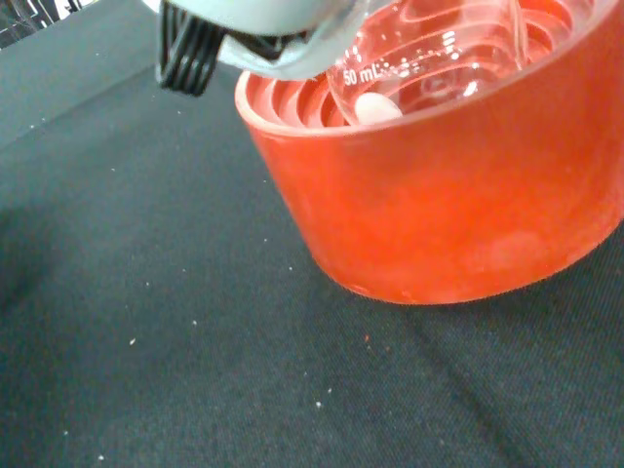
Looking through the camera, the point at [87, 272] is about 212 mm away.
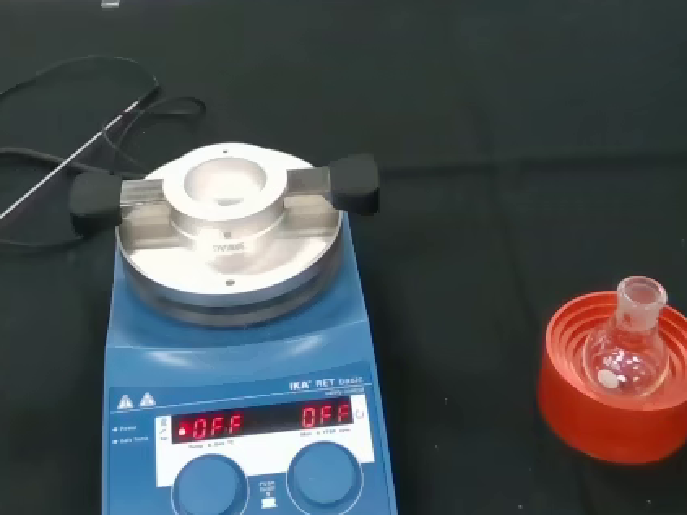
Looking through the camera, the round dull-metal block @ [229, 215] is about 587 mm away.
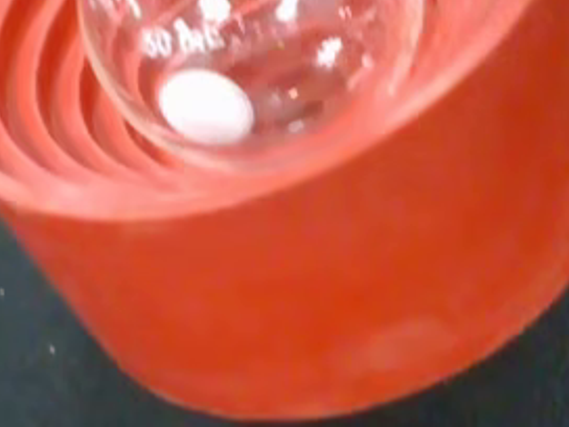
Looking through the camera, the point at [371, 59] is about 169 mm away.
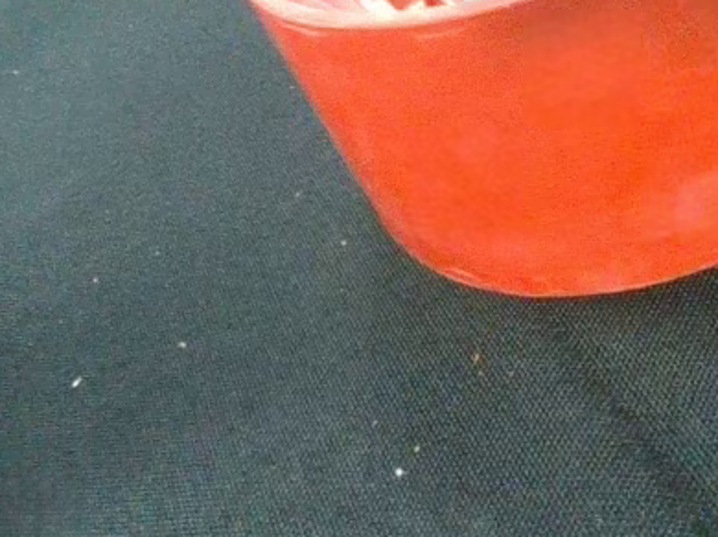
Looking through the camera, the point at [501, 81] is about 132 mm away.
